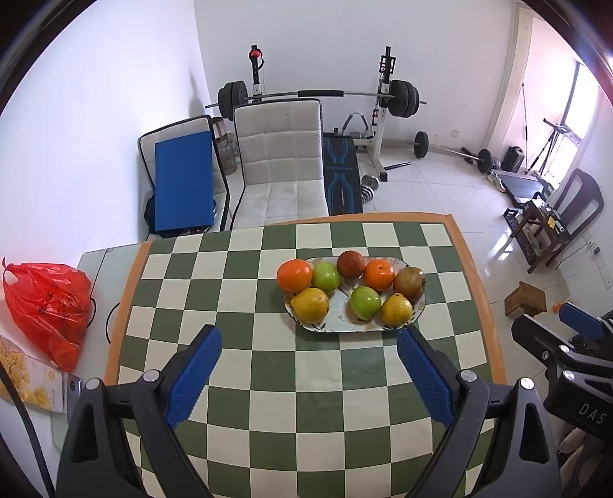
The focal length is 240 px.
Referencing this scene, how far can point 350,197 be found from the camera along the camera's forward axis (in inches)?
59.95

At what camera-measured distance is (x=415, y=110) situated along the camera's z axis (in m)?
1.41

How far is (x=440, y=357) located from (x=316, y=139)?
1082 millimetres

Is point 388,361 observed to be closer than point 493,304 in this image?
Yes

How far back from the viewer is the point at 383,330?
389 millimetres

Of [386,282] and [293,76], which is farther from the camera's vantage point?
[293,76]

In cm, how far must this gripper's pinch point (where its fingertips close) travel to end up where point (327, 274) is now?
29.8

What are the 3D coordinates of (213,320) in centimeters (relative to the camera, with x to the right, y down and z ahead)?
(-18.9, 12.1, 43.6)

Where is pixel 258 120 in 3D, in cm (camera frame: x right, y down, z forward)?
(-22.2, -62.8, 90.9)

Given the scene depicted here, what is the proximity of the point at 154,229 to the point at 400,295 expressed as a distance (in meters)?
1.10

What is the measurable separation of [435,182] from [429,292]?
1.84 metres

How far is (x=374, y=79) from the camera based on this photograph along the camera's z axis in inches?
61.40

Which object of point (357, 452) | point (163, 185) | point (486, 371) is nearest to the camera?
point (357, 452)

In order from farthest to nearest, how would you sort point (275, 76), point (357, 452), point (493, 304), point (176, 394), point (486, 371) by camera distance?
1. point (275, 76)
2. point (493, 304)
3. point (486, 371)
4. point (357, 452)
5. point (176, 394)

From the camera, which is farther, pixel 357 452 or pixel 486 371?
pixel 486 371

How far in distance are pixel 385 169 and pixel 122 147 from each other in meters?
1.98

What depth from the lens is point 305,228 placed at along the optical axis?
1.853 feet

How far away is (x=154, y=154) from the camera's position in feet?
2.81

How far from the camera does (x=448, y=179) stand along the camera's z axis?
1.90 meters

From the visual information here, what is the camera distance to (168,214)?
3.031 feet

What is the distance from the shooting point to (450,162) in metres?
2.09

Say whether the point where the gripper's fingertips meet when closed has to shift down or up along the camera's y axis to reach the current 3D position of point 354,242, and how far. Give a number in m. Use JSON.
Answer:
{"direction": "up", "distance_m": 0.077}

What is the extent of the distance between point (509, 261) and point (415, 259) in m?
1.59

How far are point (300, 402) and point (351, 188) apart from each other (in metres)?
1.44

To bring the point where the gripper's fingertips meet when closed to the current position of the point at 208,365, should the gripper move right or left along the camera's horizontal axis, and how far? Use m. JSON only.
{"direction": "left", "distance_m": 0.045}

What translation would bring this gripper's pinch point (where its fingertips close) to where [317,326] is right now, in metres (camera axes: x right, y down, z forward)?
(0.016, 0.084, 0.277)

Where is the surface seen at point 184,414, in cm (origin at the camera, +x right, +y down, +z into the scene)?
(-4.6, 5.7, 6.5)
